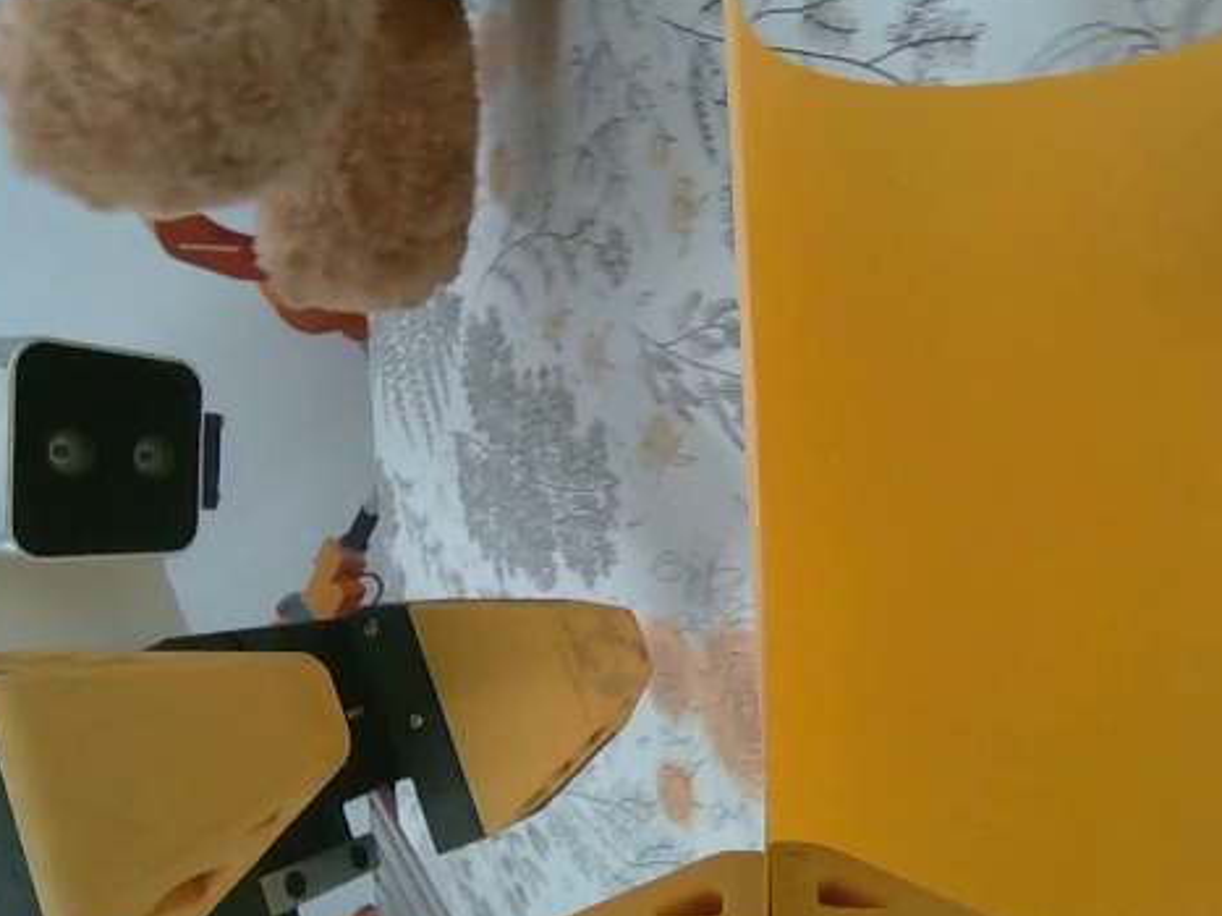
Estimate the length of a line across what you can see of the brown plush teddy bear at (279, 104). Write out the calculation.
Actual size: about 12.4 cm
Edge pixels: (3, 104), (474, 104)
Size in pixels = 474 - 3 = 471 px
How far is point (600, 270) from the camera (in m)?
0.306
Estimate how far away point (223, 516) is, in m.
0.584
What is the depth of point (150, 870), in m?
0.126
